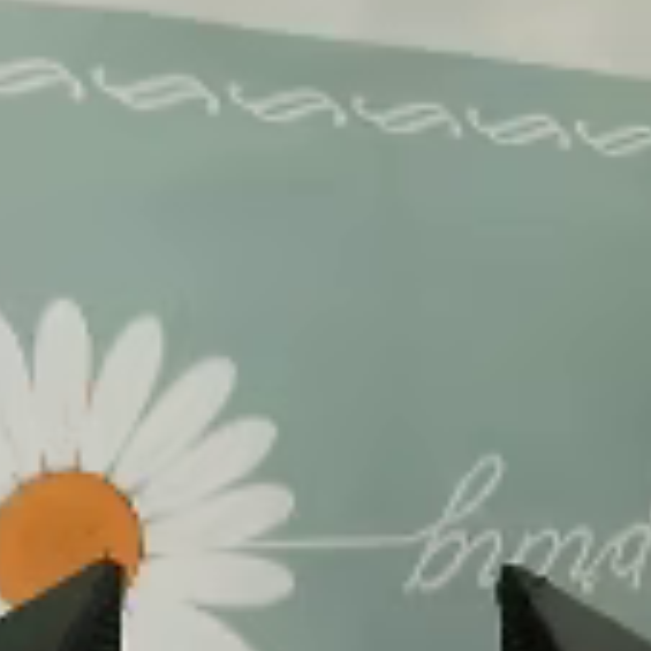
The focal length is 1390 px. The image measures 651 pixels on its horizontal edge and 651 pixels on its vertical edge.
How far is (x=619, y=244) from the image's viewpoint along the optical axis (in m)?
0.404

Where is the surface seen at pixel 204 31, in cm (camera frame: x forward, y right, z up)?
(35.4, -3.0, 7.4)

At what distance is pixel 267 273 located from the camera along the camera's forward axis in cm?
35.9

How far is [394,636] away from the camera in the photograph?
1.217 feet

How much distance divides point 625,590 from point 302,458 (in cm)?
11.0

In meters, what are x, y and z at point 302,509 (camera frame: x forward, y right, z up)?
(0.362, -0.006, -0.048)

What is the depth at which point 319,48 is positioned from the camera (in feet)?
1.202

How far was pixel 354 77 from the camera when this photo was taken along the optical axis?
0.370 meters

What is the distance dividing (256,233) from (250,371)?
0.117 ft

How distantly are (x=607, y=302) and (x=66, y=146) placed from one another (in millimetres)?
162

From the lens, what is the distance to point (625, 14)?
1.327 feet

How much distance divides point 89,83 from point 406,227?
0.092 metres

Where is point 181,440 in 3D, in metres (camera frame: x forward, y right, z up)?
(0.349, -0.036, -0.029)

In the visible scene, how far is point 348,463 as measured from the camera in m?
0.368

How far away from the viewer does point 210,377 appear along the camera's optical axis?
0.352 m

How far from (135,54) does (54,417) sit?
3.61 inches

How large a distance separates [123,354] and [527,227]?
0.400 feet

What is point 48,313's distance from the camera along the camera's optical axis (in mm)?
335
